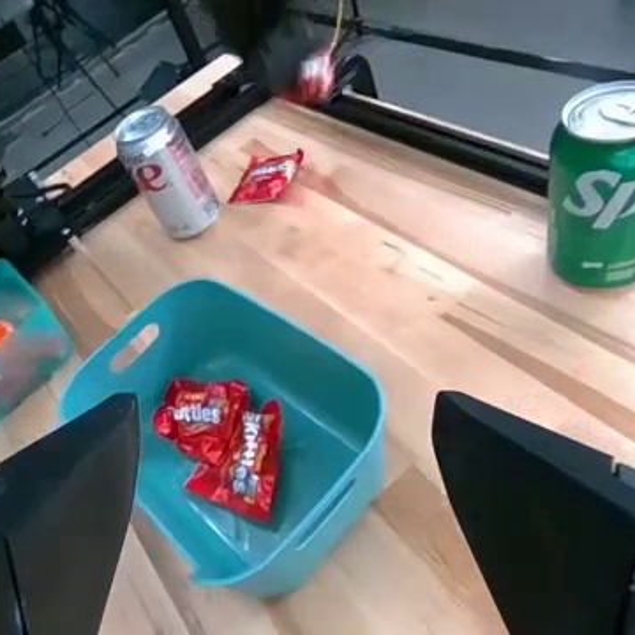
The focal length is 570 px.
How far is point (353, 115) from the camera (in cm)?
61.4
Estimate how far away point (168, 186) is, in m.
0.54
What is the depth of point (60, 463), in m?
0.07
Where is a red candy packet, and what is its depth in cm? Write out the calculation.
Pixel: (235, 484)
Endpoints: (224, 507), (272, 401)
Size in pixels = sqrt((272 - 224)**2 + (507 - 401)**2) = 116 px
Real size ~ 7.6 cm
Depth = focal length * real size / size in pixels = 570 * 7.6 / 116 = 37.3 cm
